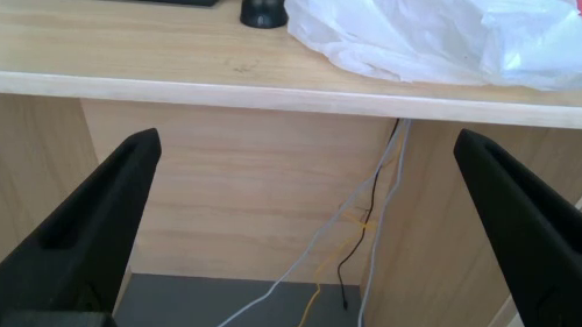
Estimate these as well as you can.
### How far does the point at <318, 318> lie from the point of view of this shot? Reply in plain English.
It's roughly 110.0 cm from the lens.

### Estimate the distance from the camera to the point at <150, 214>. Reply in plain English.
Around 101.7 cm.

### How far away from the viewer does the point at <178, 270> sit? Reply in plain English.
Maybe 115.3 cm.

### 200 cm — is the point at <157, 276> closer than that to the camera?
yes

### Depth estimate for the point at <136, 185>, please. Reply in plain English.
10.8 cm.

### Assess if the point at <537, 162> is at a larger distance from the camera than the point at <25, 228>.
no

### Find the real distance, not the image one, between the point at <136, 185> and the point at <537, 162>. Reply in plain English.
The distance is about 47.1 cm.

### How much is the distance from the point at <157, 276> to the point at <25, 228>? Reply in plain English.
About 52.1 cm, straight-line.

